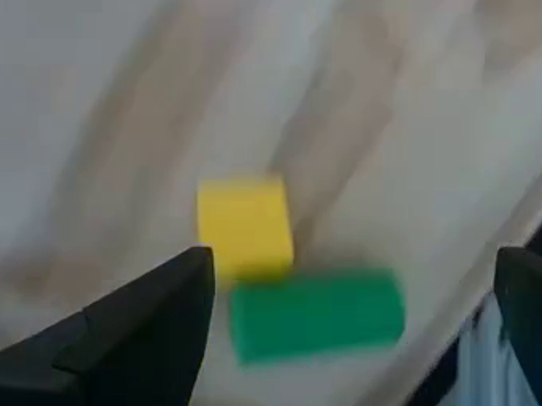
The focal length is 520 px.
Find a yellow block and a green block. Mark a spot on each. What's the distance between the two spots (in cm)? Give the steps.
Yellow block: at (246, 226), depth ≈ 17.6 cm
Green block: at (316, 311), depth ≈ 18.0 cm
Offset across the image ≈ 3.8 cm
Depth offset = 18.0 - 17.6 = 0.4 cm
Total distance = sqrt(offset across the image^2 + depth offset^2) = sqrt(3.8^2 + 0.4^2) = 3.8 cm
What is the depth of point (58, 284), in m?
0.17
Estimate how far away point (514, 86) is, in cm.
20.9
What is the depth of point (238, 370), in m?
0.21
